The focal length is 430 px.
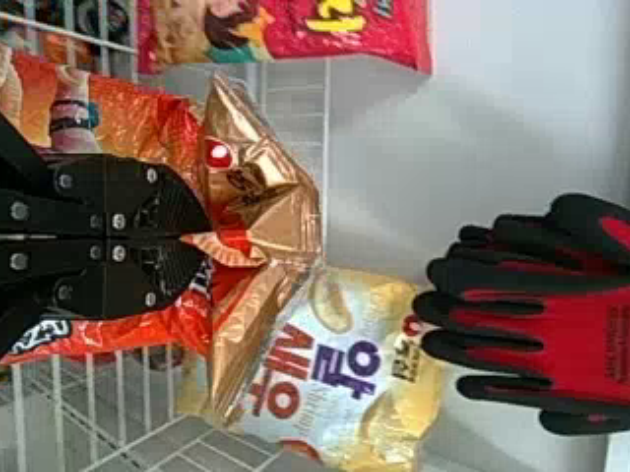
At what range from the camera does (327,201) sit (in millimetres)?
414

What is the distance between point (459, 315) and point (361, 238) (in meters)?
0.164

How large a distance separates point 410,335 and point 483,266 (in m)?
0.102

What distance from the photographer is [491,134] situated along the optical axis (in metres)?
0.327

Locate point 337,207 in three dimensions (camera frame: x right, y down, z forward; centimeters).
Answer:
(2.2, -2.7, 41.0)

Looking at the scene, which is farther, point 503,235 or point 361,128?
point 361,128

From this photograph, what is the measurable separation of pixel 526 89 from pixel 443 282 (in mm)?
172

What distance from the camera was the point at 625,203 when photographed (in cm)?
28.3

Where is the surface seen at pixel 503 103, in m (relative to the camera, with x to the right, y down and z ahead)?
(0.145, -0.102, 0.320)

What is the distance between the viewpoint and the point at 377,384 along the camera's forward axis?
12.83 inches

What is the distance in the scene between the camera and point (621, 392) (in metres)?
0.215

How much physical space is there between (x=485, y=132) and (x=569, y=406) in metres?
0.204

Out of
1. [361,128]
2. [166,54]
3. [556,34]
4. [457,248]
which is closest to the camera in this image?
[457,248]

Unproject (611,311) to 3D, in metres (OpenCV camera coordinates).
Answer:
(0.156, 0.040, 0.215)

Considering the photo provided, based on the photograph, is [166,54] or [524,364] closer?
[524,364]

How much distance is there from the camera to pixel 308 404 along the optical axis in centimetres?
34.0

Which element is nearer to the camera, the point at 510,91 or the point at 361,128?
the point at 510,91

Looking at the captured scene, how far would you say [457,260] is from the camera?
25.0 centimetres

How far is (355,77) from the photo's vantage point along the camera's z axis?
385mm

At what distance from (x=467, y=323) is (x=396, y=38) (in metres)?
0.219

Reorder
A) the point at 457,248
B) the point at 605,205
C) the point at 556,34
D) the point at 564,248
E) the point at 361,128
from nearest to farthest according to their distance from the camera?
the point at 605,205
the point at 564,248
the point at 457,248
the point at 556,34
the point at 361,128

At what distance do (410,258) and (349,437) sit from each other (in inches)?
6.10

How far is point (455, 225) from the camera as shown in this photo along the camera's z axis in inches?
13.81
